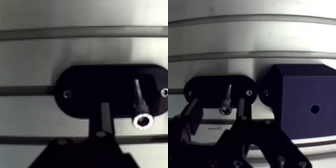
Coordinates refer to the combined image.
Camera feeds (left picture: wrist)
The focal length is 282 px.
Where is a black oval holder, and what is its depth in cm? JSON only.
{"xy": [77, 88], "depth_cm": 22.9}
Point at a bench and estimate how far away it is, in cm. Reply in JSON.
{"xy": [77, 4], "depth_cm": 22.1}
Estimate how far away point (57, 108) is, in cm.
24.8
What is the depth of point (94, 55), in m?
0.234
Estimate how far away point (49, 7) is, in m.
0.222
